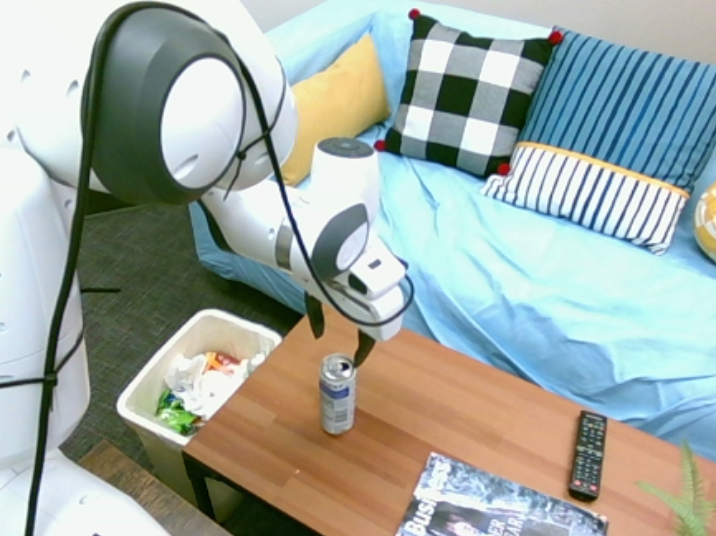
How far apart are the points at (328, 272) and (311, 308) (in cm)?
25.6
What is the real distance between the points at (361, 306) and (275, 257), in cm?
17.8
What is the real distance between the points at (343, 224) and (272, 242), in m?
0.083
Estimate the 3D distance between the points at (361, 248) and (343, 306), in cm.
15.4
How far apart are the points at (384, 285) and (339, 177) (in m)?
0.157
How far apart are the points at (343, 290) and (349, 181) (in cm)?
19.1
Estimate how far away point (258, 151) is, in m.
0.517
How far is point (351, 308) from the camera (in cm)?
90.3
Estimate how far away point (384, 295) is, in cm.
84.9
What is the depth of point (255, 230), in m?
0.748
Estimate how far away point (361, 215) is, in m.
0.751
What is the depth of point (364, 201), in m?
0.777
